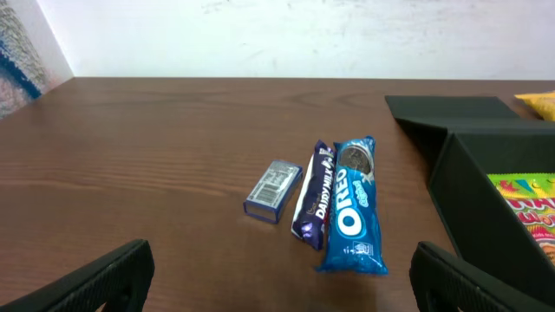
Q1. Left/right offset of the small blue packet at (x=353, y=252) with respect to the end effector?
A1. Around 6.2 cm to the right.

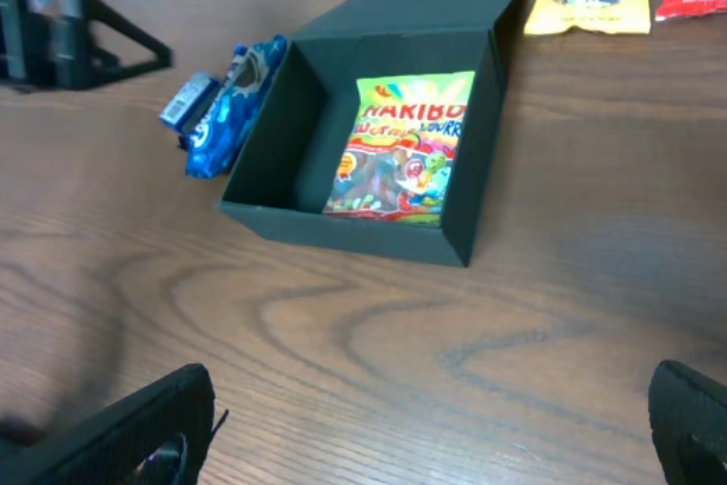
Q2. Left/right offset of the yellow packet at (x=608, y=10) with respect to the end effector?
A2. Around 16.7 cm to the right.

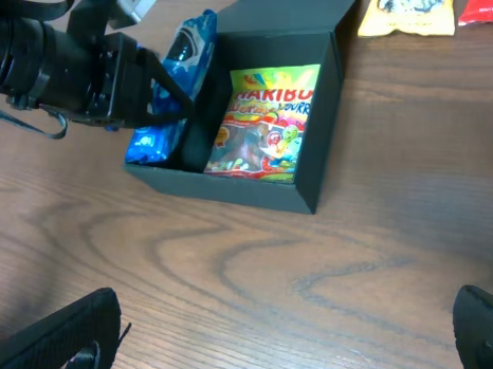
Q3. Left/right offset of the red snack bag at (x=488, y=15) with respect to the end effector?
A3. Around 23.3 cm to the right.

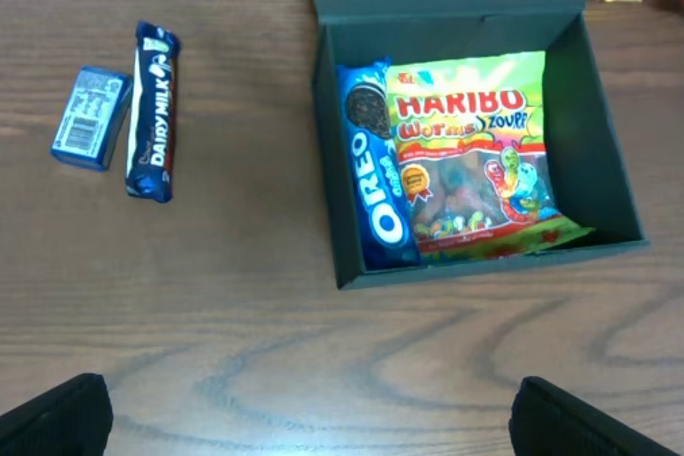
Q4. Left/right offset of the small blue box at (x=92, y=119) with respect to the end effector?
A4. Around 16.6 cm to the left.

